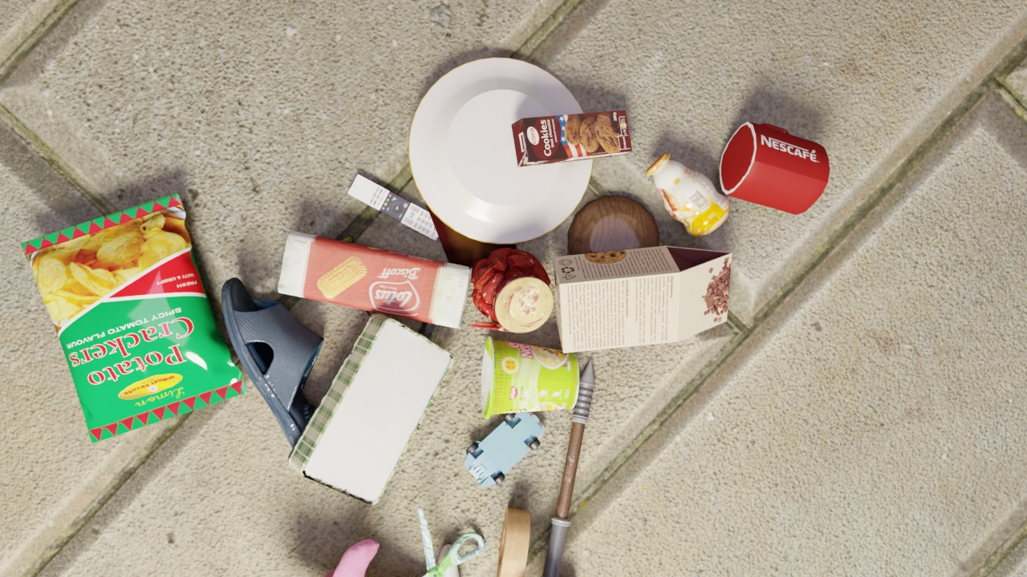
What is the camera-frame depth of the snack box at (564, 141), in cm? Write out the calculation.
Opposite edges: (513, 143), (629, 131)
True span across the view ≈ 13.9 cm
Span in the image = √((629 - 513)² + (143 - 131)²) = 117 px
Focal length ≈ 740 px
Distance from the camera = focal length · true span / span in the image = 740 · 13.9 / 117 = 87.9 cm
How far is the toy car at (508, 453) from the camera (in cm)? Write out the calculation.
Opposite edges: (472, 476), (536, 414)
True span across the view ≈ 11.2 cm
Span in the image = √((536 - 472)² + (476 - 414)²) = 89 px
Distance from the camera = focal length · true span / span in the image = 740 · 11.2 / 89 = 93.1 cm
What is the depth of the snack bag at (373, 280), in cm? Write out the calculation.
Opposite edges: (282, 261), (466, 298)
True span across the view ≈ 22.6 cm
Span in the image = √((466 - 282)² + (298 - 261)²) = 188 px
Distance from the camera = focal length · true span / span in the image = 740 · 22.6 / 188 = 89.0 cm
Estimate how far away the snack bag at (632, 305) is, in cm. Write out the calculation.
Opposite edges: (557, 304), (730, 286)
True span across the view ≈ 20.9 cm
Span in the image = √((730 - 557)² + (304 - 286)²) = 174 px
Distance from the camera = focal length · true span / span in the image = 740 · 20.9 / 174 = 88.9 cm
